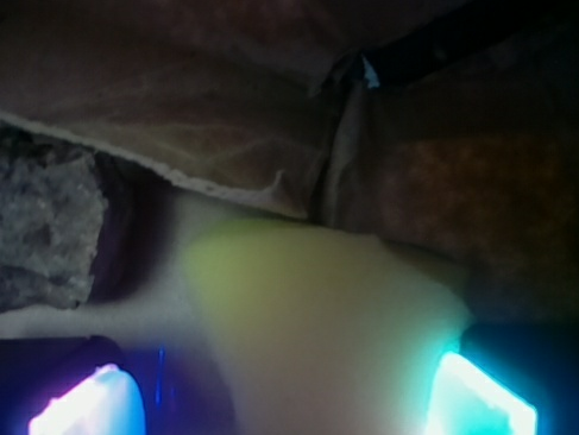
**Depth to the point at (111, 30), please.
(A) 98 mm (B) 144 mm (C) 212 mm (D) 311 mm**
(A) 98 mm

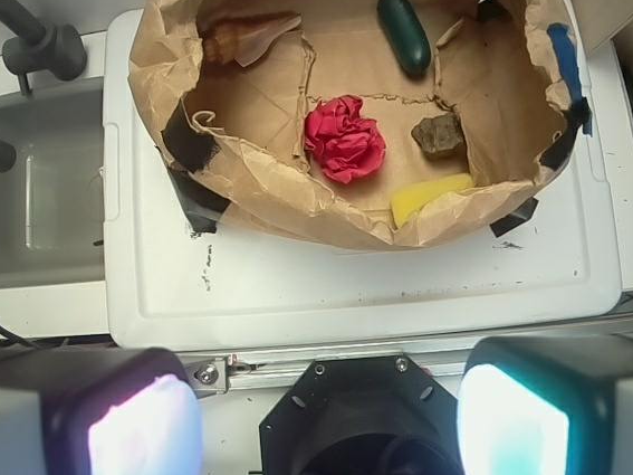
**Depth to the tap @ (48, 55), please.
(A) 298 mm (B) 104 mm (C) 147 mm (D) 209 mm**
(A) 298 mm

